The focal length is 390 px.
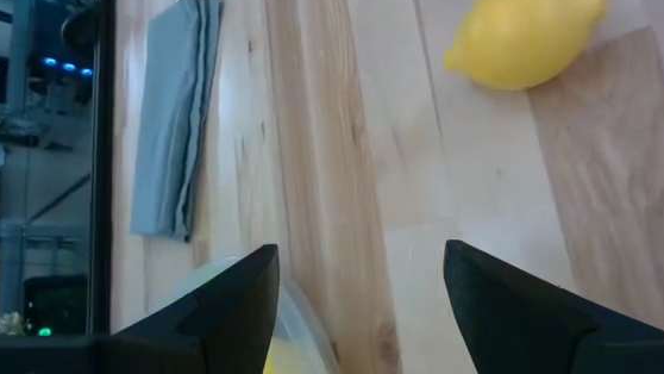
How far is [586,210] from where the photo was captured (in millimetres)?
158

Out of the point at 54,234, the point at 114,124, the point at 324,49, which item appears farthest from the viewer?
the point at 54,234

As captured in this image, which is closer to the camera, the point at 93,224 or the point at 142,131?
the point at 142,131

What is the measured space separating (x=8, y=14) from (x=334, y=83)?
392.2 centimetres

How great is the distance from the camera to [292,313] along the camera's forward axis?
0.676ft

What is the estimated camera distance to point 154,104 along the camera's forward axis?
39.9cm

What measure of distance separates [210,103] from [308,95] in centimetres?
13.1

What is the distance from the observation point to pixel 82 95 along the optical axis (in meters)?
3.184

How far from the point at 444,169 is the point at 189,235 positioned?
247 mm

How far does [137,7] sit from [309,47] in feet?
1.183

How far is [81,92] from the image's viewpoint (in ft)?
10.297

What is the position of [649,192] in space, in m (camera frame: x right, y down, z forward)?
(0.119, 0.002, 0.146)

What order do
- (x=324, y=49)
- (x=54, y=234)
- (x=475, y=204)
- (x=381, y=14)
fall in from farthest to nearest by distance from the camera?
(x=54, y=234) > (x=324, y=49) > (x=381, y=14) > (x=475, y=204)

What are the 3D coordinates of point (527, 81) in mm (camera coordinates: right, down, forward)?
(81, -44, 162)

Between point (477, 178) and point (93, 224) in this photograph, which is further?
point (93, 224)

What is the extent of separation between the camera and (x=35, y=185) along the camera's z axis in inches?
119.36

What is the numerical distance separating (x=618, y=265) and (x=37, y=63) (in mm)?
3619

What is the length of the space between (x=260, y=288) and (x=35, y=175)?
3.798 meters

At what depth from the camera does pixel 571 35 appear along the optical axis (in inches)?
5.62

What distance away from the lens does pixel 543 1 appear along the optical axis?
0.460ft

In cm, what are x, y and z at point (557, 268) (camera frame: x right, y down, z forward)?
(9.5, 3.4, 16.3)

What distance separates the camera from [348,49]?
0.252 metres

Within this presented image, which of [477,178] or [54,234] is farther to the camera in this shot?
[54,234]
